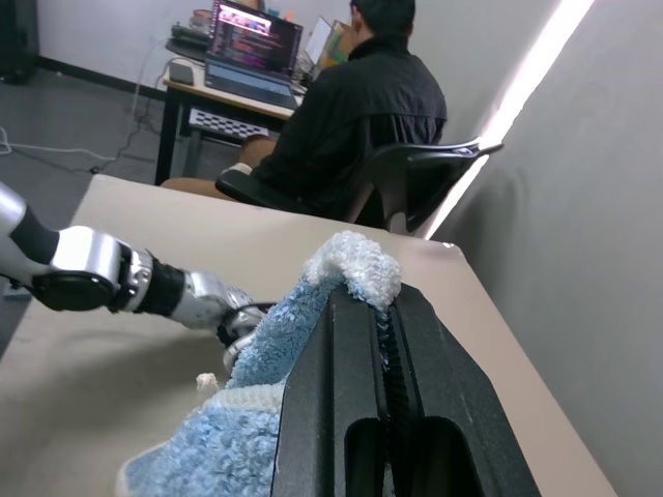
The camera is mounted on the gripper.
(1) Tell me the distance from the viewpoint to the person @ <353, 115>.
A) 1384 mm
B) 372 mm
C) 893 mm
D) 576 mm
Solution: C)
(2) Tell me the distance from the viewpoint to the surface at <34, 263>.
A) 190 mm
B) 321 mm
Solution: B)
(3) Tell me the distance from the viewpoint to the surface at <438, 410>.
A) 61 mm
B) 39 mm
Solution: A)
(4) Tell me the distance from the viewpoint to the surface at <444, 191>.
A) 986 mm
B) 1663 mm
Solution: A)
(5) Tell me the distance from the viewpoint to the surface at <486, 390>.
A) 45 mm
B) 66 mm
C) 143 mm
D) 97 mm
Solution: B)
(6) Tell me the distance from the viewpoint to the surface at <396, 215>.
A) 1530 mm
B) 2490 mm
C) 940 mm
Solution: C)
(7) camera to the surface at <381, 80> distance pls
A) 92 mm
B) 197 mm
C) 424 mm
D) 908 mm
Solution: D)
